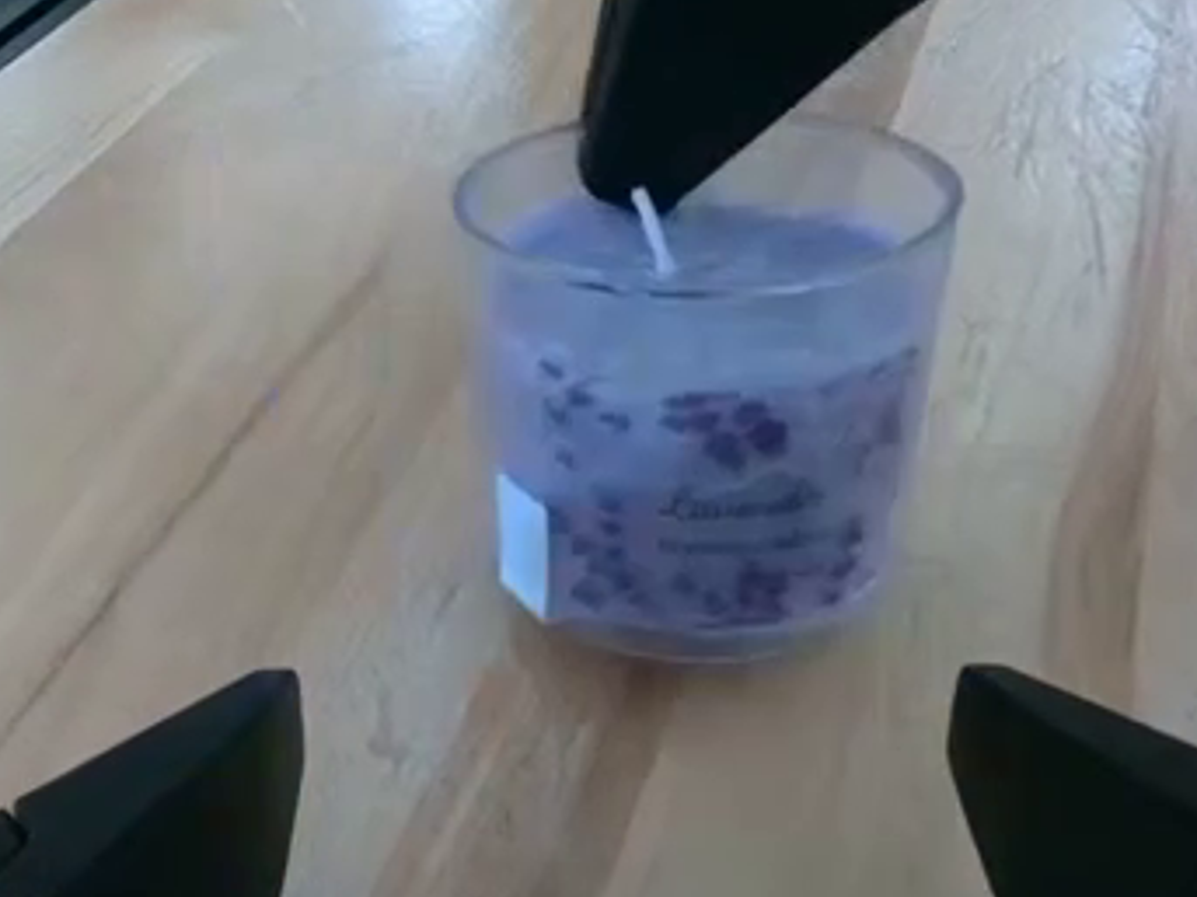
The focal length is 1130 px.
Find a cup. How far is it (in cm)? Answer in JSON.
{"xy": [706, 375], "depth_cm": 10.7}
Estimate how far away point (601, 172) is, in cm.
13.1
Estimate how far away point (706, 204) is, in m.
0.13
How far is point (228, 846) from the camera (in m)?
0.09
